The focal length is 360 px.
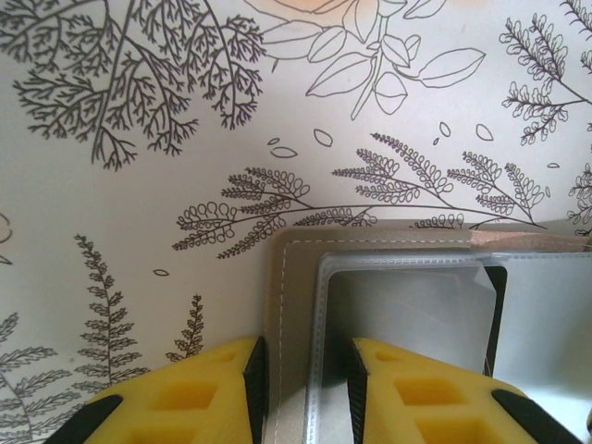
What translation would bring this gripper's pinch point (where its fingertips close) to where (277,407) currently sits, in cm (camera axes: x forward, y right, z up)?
(0.1, -0.7, -1.5)

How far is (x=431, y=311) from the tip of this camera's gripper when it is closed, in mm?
36

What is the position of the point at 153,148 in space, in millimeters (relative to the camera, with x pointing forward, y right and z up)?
(76, -31, 16)

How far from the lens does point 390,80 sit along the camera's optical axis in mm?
88

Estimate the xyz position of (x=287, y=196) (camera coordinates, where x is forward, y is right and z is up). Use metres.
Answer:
(0.087, -0.003, 0.006)

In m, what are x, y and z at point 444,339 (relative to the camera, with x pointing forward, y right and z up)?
(0.102, 0.041, -0.033)

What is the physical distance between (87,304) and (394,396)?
0.067m

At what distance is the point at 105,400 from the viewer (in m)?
0.062

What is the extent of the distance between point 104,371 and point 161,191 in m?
0.045

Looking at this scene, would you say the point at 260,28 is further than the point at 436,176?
No

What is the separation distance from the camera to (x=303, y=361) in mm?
93

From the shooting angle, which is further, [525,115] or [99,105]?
[525,115]

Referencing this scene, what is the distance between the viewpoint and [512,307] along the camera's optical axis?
0.106 meters

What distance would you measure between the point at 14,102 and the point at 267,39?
51mm

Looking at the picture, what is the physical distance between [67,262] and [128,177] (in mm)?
22

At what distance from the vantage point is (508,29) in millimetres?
95

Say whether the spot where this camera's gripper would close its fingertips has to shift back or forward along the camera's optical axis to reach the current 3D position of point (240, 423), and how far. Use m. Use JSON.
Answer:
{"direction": "back", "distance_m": 0.030}

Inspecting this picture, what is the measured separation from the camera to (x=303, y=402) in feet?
0.314

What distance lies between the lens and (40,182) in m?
0.071

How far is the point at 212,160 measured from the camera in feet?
0.263

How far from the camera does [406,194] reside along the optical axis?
0.097 meters

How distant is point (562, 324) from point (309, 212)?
9.3 cm

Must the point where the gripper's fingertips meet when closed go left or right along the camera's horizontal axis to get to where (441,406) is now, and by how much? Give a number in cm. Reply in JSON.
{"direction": "right", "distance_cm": 2.1}

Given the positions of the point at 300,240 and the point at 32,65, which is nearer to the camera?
the point at 32,65

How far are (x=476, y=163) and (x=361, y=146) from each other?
0.120 ft
